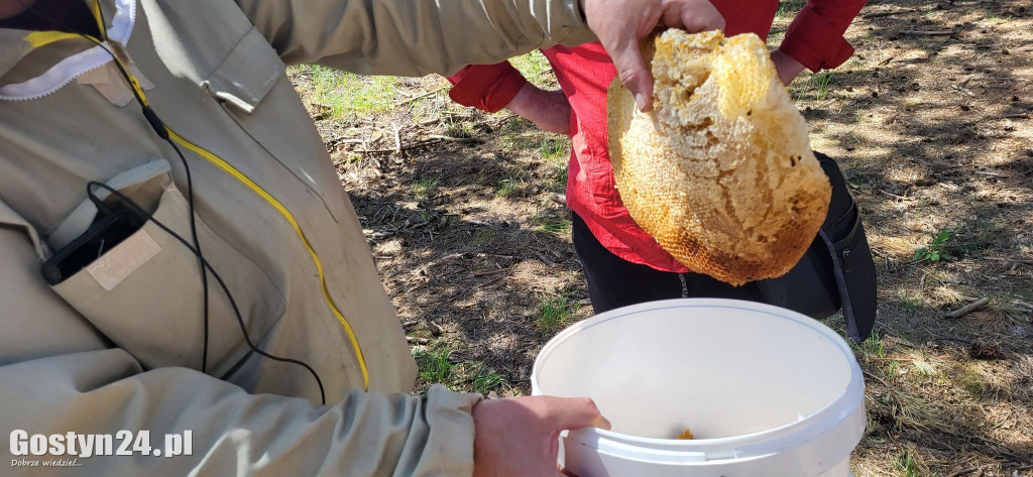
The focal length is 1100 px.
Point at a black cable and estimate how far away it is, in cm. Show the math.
Location: (210, 269)
Edges: (90, 181), (326, 395)
Apparent size = sqrt((326 - 90)**2 + (395 - 181)**2) = 319 px
True size ~ 27.9 cm
Depth = focal length * true size / apparent size = 1100 * 27.9 / 319 = 96.2 cm
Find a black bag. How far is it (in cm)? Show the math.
Location: (831, 266)
Edges: (827, 316), (837, 165)
Apparent size = sqrt((837 - 827)**2 + (316 - 165)**2) = 151 px
True size ~ 19.6 cm
Depth = focal length * true size / apparent size = 1100 * 19.6 / 151 = 142.8 cm
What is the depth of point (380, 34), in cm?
119.2
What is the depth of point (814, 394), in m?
1.199
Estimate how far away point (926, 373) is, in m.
1.859
